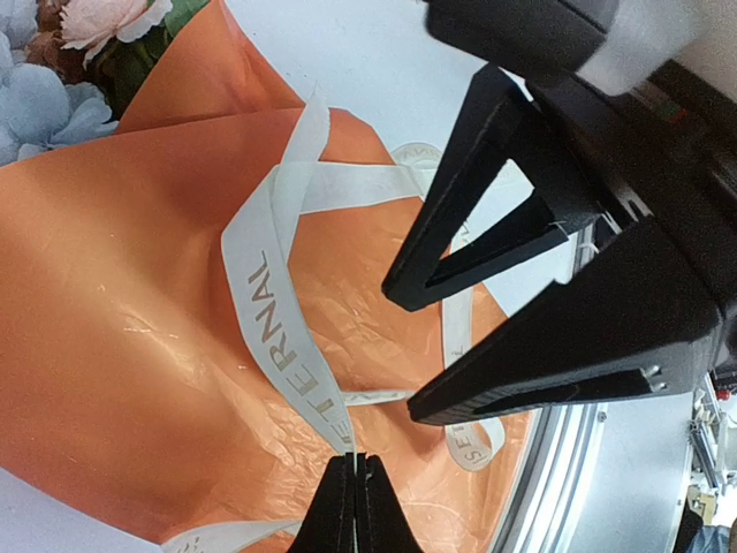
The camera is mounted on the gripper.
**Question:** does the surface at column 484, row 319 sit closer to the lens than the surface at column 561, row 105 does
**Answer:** No

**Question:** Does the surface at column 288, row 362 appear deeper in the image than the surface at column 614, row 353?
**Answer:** Yes

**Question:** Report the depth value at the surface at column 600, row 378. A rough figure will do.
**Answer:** 3 inches

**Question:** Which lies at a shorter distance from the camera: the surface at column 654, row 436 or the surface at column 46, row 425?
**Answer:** The surface at column 46, row 425

